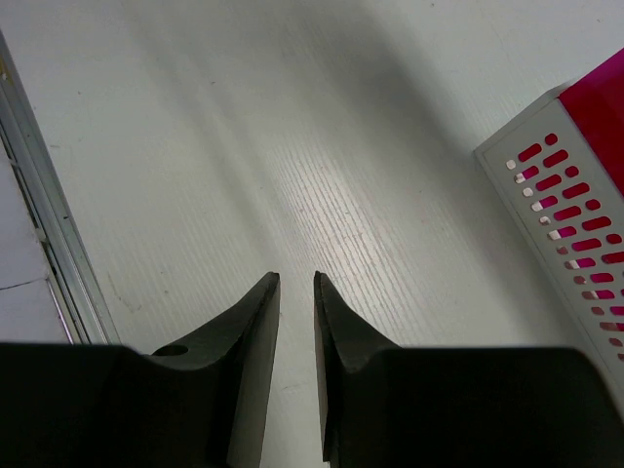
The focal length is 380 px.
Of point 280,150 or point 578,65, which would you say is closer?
point 280,150

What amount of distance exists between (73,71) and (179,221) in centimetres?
14.9

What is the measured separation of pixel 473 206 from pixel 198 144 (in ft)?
0.726

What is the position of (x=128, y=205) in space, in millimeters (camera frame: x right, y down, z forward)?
(-135, -25, 279)

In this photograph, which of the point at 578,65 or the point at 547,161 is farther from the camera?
the point at 578,65

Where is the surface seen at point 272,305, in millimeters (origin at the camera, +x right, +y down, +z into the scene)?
(-12, 19, 111)

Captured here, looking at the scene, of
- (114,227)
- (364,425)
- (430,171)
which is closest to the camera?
(364,425)

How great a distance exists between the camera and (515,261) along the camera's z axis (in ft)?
0.976

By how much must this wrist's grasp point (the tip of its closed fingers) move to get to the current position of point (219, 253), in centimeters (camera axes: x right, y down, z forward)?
(-6.1, -0.7, 12.9)

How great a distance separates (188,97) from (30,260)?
0.542 ft

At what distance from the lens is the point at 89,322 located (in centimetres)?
26.1

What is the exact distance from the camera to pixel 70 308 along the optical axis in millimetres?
261

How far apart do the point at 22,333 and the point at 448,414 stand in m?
0.308

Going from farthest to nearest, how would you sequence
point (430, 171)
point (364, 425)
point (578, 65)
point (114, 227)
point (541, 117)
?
point (578, 65)
point (430, 171)
point (114, 227)
point (541, 117)
point (364, 425)

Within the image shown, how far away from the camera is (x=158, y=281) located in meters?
0.271

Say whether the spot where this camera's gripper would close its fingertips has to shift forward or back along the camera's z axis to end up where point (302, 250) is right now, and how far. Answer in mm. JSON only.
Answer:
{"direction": "forward", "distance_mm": 135}

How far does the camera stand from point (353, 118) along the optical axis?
12.16 inches

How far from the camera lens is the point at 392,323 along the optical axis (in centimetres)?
28.0

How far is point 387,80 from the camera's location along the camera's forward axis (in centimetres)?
31.9

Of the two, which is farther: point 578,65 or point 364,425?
point 578,65

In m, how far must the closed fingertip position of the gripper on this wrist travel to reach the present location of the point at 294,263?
0.133

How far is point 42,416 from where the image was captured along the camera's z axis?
1.18 inches

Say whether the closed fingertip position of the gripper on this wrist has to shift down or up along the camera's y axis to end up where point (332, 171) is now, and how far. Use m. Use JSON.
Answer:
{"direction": "up", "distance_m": 0.070}

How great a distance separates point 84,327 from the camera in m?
0.260

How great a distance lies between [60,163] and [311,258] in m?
0.199

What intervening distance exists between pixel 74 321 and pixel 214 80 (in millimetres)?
208

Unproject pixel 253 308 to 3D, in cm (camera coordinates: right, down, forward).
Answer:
(-1.7, 1.9, 10.7)
